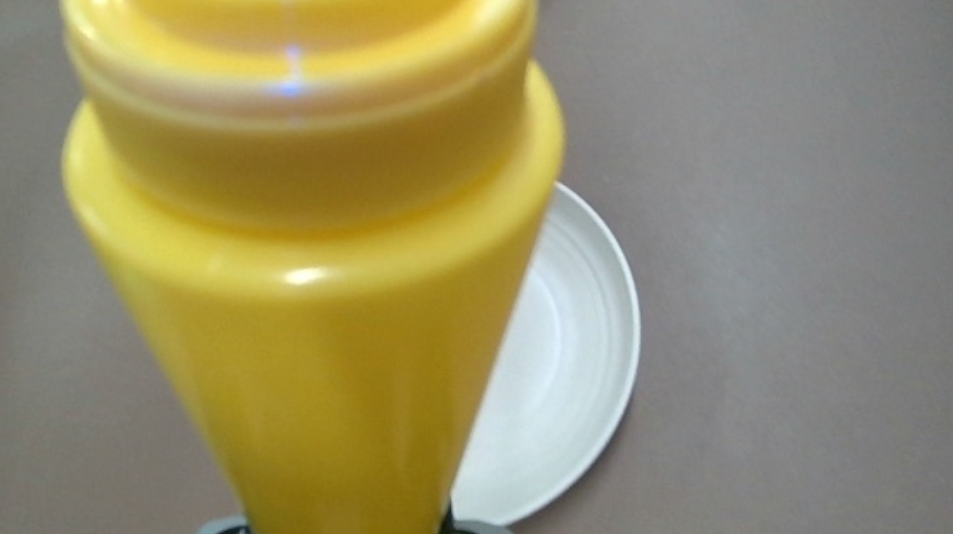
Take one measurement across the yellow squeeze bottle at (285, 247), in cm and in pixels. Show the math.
Physical span ≈ 3.9 cm
Edges: (97, 249), (532, 245)
Span in pixels = √((532 - 97)² + (249 - 245)²) = 435 px
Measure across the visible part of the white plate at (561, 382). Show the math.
Physical span ≈ 14.2 cm
Edges: (515, 520), (612, 235)
Span in pixels = √((612 - 515)² + (520 - 235)²) = 301 px
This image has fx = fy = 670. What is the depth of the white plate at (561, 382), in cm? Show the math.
Depth = focal length × physical span / span in pixels = 670 × 14.2 / 301 = 31.6 cm
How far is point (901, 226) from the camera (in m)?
0.315
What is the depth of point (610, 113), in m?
0.388
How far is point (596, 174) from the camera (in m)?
0.375
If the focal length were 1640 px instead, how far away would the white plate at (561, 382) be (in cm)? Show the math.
Depth = focal length × physical span / span in pixels = 1640 × 14.2 / 301 = 77.4 cm
